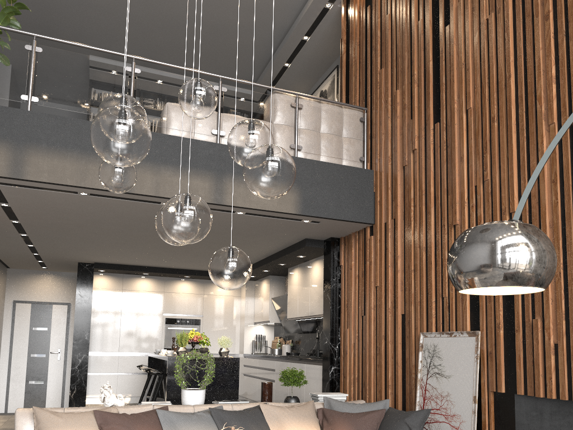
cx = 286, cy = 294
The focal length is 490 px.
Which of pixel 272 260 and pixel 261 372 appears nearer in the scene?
pixel 272 260

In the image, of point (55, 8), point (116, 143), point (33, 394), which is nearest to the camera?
point (116, 143)

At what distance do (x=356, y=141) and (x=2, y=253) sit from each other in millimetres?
5700

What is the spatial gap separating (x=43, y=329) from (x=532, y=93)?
8.81 m

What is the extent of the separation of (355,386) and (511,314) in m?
2.31

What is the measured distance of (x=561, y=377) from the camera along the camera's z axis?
3097 millimetres

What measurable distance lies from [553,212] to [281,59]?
5696 mm

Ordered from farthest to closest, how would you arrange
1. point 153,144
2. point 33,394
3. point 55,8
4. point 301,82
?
point 33,394 > point 301,82 > point 55,8 > point 153,144

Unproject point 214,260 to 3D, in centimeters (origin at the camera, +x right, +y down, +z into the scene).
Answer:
(-38, -18, 259)

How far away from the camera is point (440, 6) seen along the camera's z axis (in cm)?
446

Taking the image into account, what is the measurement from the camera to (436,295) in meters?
4.30

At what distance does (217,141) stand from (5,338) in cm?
656

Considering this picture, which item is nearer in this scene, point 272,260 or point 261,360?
point 272,260

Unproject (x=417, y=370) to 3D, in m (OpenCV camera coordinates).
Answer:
(1.19, 0.69, 4.45)

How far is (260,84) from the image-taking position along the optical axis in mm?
5039

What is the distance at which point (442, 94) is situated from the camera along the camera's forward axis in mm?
4357

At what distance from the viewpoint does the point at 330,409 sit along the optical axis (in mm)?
4339

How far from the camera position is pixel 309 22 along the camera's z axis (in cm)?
674

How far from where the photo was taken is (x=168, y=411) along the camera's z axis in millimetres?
3727

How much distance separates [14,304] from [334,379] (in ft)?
21.5

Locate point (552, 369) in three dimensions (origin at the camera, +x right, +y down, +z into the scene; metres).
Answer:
(1.71, 0.48, 3.15)

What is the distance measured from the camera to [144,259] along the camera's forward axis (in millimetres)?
7868
